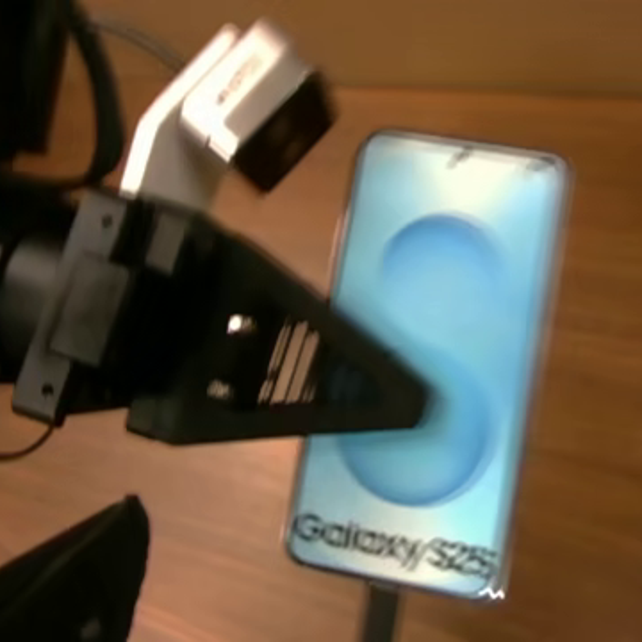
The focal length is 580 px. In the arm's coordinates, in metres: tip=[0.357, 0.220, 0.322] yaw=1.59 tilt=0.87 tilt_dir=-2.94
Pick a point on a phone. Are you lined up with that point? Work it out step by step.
Phone: at (448, 268)
Spot straight below the gripper: (471, 554)
Error right in the image ≈ 0.001 m
Error up in the image ≈ 0.083 m
Image right, in the arm's axes = (cos(yaw), sin(yaw)) = (cos(1.59), sin(1.59)) = (-0.019, 1.000)
Image up, in the arm's axes = (-sin(yaw), cos(yaw)) = (-1.000, -0.019)
Move = error right × image right + error up × image up = 0.001 × (-0.019, 1.000) + 0.083 × (-1.000, -0.019) = (-0.083, -0.001) m
Target = tip + move = (0.357, 0.220) + (-0.083, -0.001) = (0.274, 0.219) m
Distance to move = √((-0.083)² + (-0.001)²) = 0.083 m
Lined up (within 0.02 m)? 0.083 ≥ 0.02, so no
